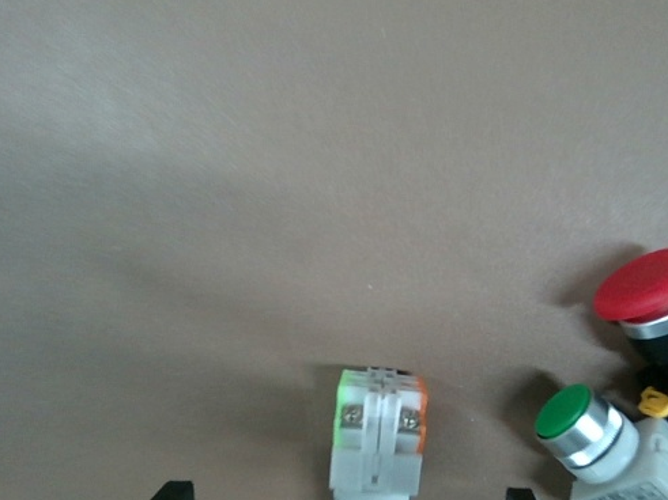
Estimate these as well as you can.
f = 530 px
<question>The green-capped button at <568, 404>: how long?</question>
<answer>1.0 in</answer>
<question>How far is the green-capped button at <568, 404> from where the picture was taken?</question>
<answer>7.3 in</answer>
